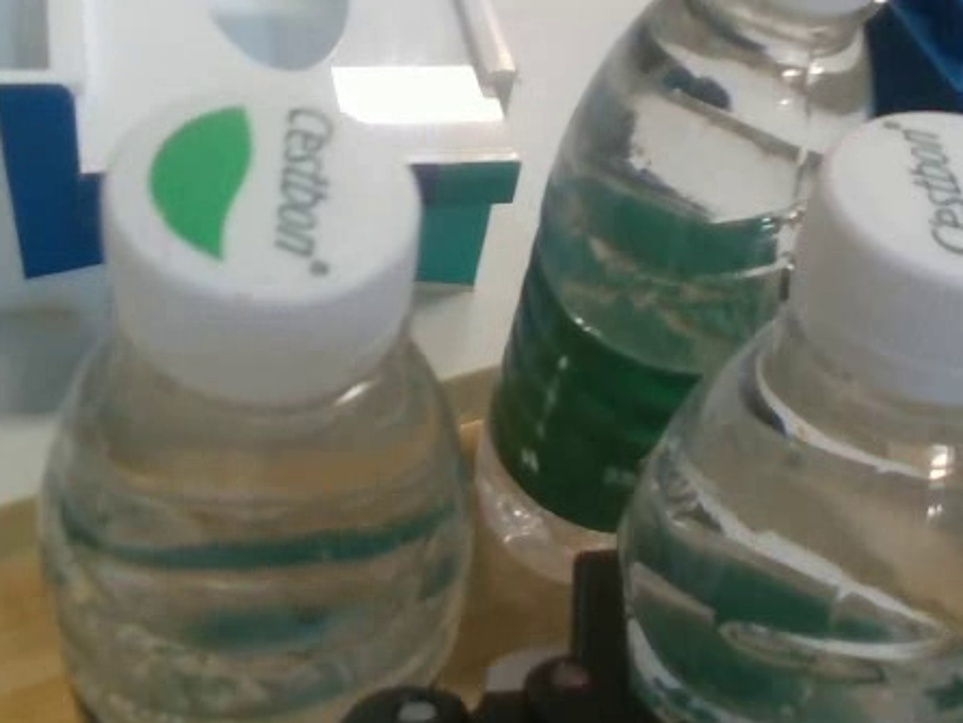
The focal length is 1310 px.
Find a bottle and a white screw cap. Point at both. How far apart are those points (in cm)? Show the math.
Bottle: pixel (254, 498), depth ~ 15.0 cm
White screw cap: pixel (258, 215), depth ~ 13.2 cm
Difference in the image plane ~ 3.1 cm
Depth difference = 15.0 - 13.2 = 1.8 cm
Distance = sqrt(difference in the image plane**2 + depth difference**2) = sqrt(3.1**2 + 1.8**2) = 3.6 cm
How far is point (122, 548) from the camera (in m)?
0.157
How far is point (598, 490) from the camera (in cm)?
28.7
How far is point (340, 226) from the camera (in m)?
0.134
